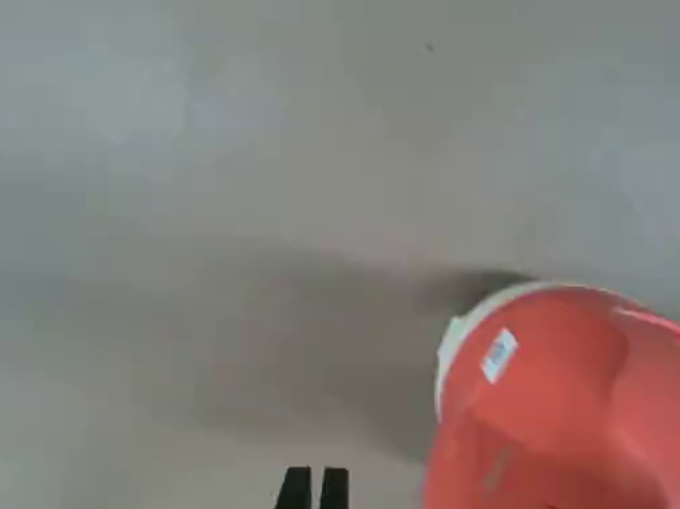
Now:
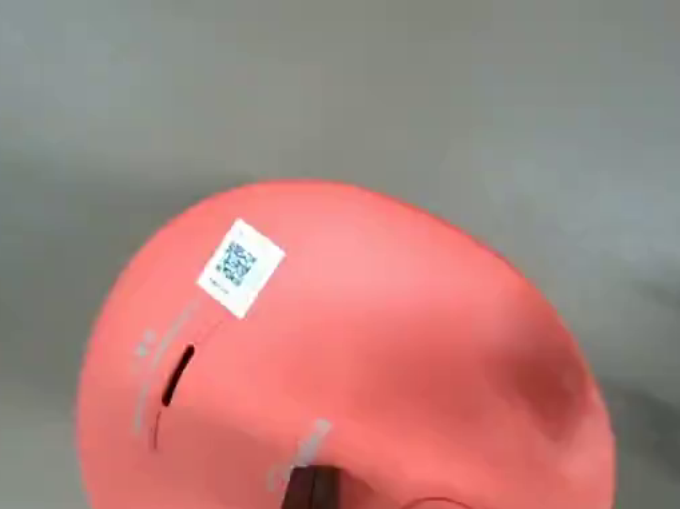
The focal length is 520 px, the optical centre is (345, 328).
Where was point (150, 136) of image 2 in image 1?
[390, 245]
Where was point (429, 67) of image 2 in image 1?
[600, 166]
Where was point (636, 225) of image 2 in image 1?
out of view
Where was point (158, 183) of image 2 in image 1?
[396, 278]
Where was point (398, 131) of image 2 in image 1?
[578, 217]
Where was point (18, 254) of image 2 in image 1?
[296, 340]
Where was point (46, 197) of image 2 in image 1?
[315, 297]
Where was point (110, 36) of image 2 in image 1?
[359, 179]
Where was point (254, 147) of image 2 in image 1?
[467, 243]
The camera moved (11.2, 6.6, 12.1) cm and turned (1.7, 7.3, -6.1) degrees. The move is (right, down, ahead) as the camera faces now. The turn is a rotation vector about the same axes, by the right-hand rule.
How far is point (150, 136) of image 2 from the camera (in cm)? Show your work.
In image 1: (390, 245)
Lens distortion: small
With the camera's turn undone = (390, 245) rotated by (-1.7, -7.3, 6.1) degrees = (331, 263)
Disparity in x = 331 − 150 = 181 px
Pixels from centre = 331 − 345 = -14 px
Depth = (focal length × move right − pixels from centre × move ahead) ÷ disparity = (520 × 11.2 − (-14) × 12.1) ÷ 181 = (5824 − (-169.4)) ÷ 181 = 5993.4 ÷ 181 = 33.1 cm
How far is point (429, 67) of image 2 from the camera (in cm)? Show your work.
In image 1: (600, 166)
Lens distortion: small
With the camera's turn undone = (600, 166) rotated by (-1.7, -7.3, 6.1) degrees = (534, 214)
Disparity in y = 214 − 67 = 147 px
Pixels from centre = 214 − 328 = -114 px
Depth = (focal length × move down − pixels from centre × move ahead) ÷ disparity = (520 × 6.6 − (-114) × 12.1) ÷ 147 = (3432 − (-1379.4)) ÷ 147 = 4811.4 ÷ 147 = 32.7 cm
